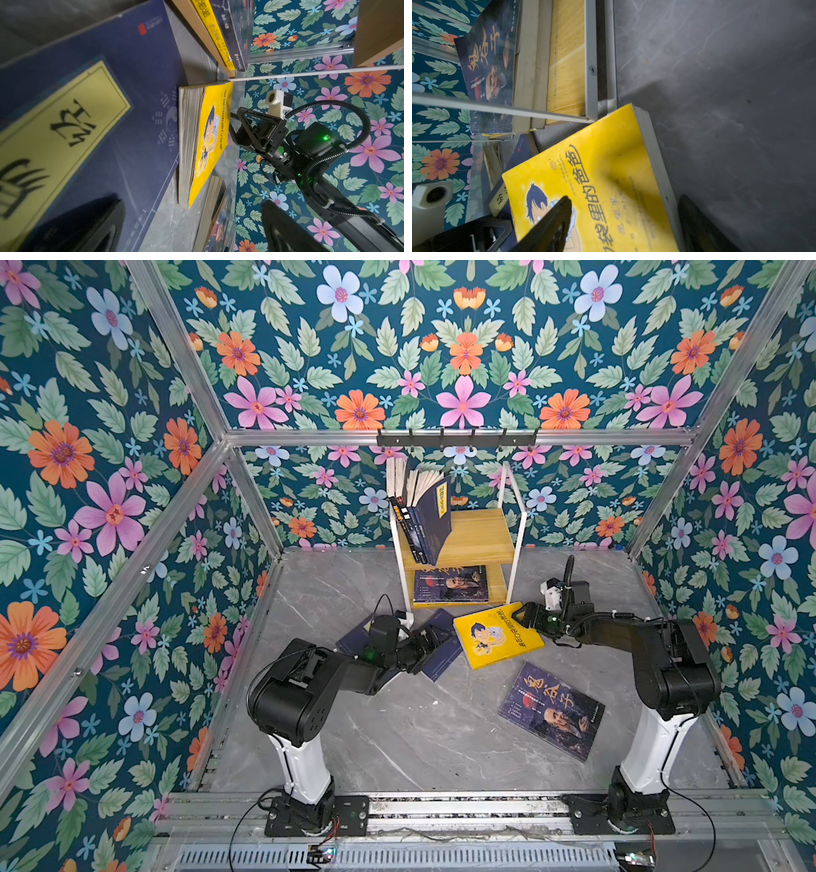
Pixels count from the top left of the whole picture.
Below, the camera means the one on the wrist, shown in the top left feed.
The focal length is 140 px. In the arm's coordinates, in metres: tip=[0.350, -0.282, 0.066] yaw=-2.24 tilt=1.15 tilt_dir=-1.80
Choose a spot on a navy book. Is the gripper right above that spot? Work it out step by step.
Navy book: pixel (131, 65)
Spot straight below the gripper: (144, 194)
Error right in the picture ≈ -0.017 m
Error up in the picture ≈ 0.087 m
Picture right, in the arm's axes = (cos(yaw), sin(yaw)) = (cos(-2.24), sin(-2.24)) = (-0.620, -0.784)
Picture up, in the arm's axes = (-sin(yaw), cos(yaw)) = (0.784, -0.620)
Move = error right * picture right + error up * picture up = -0.017 * (-0.620, -0.784) + 0.087 * (0.784, -0.620) = (0.079, -0.041) m
Goal = tip + move = (0.350, -0.282) + (0.079, -0.041) = (0.429, -0.323) m
Length of the move = sqrt(0.079^2 + (-0.041)^2) = 0.089 m
Lined up (within 0.02 m)? 0.089 >= 0.02, so no
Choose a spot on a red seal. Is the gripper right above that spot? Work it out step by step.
Red seal: pixel (142, 28)
Spot straight below the gripper: (144, 194)
Error right in the picture ≈ -0.008 m
Error up in the picture ≈ 0.112 m
Picture right, in the arm's axes = (cos(yaw), sin(yaw)) = (cos(-2.24), sin(-2.24)) = (-0.620, -0.784)
Picture up, in the arm's axes = (-sin(yaw), cos(yaw)) = (0.784, -0.620)
Move = error right * picture right + error up * picture up = -0.008 * (-0.620, -0.784) + 0.112 * (0.784, -0.620) = (0.093, -0.063) m
Goal = tip + move = (0.350, -0.282) + (0.093, -0.063) = (0.443, -0.345) m
Length of the move = sqrt(0.093^2 + (-0.063)^2) = 0.112 m
Lined up (within 0.02 m)? 0.112 >= 0.02, so no
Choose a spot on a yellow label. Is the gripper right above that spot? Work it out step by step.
Yellow label: pixel (43, 154)
Spot straight below the gripper: (144, 194)
Error right in the picture ≈ -0.059 m
Error up in the picture ≈ 0.044 m
Picture right, in the arm's axes = (cos(yaw), sin(yaw)) = (cos(-2.24), sin(-2.24)) = (-0.620, -0.784)
Picture up, in the arm's axes = (-sin(yaw), cos(yaw)) = (0.784, -0.620)
Move = error right * picture right + error up * picture up = -0.059 * (-0.620, -0.784) + 0.044 * (0.784, -0.620) = (0.071, 0.019) m
Goal = tip + move = (0.350, -0.282) + (0.071, 0.019) = (0.421, -0.263) m
Length of the move = sqrt(0.071^2 + 0.019^2) = 0.073 m
Lined up (within 0.02 m)? 0.073 >= 0.02, so no
